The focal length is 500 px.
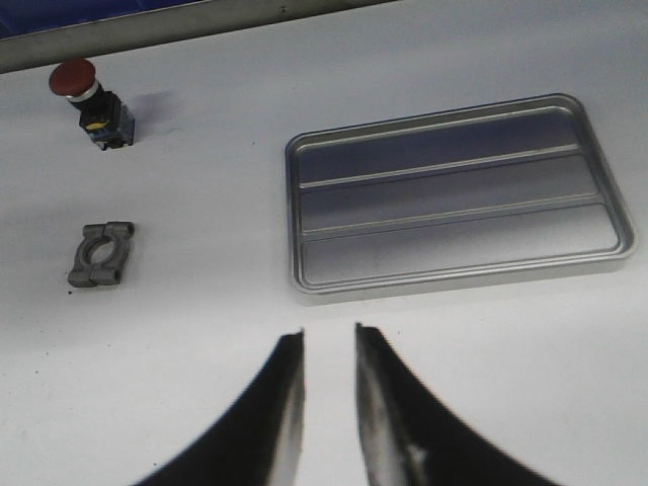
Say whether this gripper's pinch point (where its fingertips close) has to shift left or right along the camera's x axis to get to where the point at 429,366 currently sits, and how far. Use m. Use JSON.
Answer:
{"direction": "right", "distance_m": 0.066}

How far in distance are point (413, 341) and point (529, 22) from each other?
30.9cm

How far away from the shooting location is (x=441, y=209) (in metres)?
0.369

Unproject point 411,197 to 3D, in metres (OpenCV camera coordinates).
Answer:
(0.069, -0.025, 0.378)

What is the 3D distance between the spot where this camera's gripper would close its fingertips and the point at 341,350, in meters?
0.222

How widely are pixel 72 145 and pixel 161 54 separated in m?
0.128

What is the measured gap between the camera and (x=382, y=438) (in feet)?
0.255

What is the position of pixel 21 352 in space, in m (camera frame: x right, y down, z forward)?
(-0.222, 0.090, 0.373)

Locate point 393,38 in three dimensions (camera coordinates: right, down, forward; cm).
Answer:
(6.7, -17.8, 46.4)

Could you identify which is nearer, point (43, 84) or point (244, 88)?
point (244, 88)

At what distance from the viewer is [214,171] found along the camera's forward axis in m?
0.425

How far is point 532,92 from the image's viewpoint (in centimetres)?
40.9

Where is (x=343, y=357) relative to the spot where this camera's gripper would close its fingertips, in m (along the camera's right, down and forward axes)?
(0.012, 0.052, 0.214)

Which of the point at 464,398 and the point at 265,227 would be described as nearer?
the point at 464,398

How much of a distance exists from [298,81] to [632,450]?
0.371 m

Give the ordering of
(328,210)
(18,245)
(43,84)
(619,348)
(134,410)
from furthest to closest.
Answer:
(43,84)
(18,245)
(328,210)
(134,410)
(619,348)

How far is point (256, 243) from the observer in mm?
384

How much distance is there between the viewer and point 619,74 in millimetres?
404

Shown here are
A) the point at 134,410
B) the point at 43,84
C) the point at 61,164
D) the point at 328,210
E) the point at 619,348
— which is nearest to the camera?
the point at 619,348

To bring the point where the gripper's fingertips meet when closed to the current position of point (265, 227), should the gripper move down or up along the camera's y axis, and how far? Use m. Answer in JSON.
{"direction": "up", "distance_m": 0.035}

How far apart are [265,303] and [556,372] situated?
0.193 m

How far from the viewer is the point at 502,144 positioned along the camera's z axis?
38.7 centimetres

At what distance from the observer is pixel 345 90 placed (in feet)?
1.457

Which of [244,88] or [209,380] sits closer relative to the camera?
[209,380]

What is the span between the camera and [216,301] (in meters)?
0.366

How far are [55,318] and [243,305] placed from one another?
0.484 ft

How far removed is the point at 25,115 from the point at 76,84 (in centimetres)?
14.3
